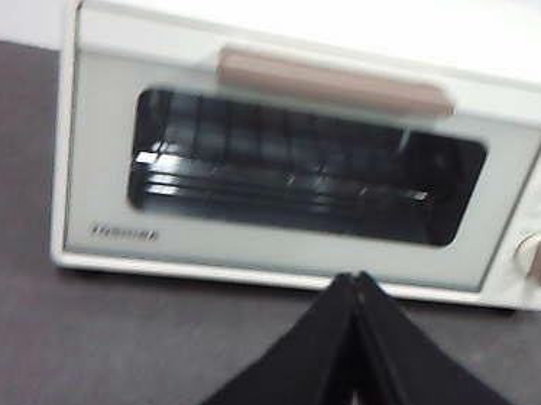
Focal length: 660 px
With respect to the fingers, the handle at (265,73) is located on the left.
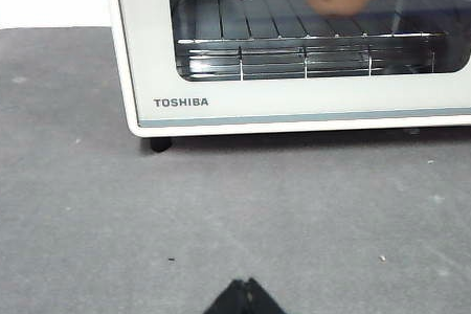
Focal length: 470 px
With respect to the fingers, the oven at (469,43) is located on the right.
